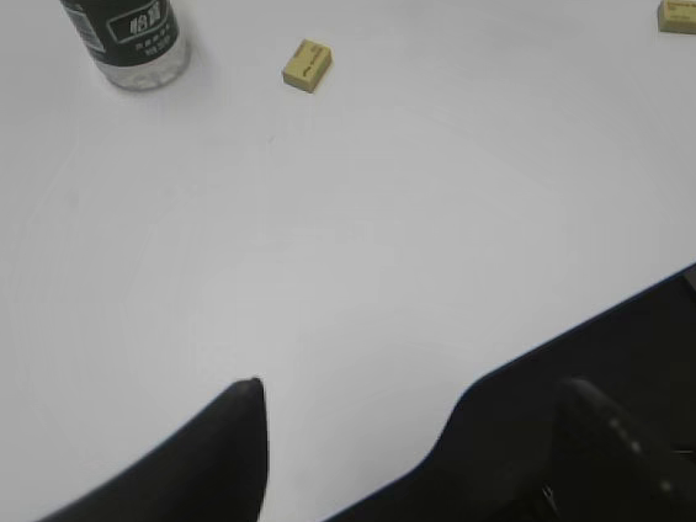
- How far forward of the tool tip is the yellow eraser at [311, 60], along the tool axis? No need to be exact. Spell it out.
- Thirty-three centimetres.
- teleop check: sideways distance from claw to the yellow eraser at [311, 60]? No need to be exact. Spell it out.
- Left six centimetres.
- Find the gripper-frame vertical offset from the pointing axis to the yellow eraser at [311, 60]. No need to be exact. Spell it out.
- Up six centimetres.
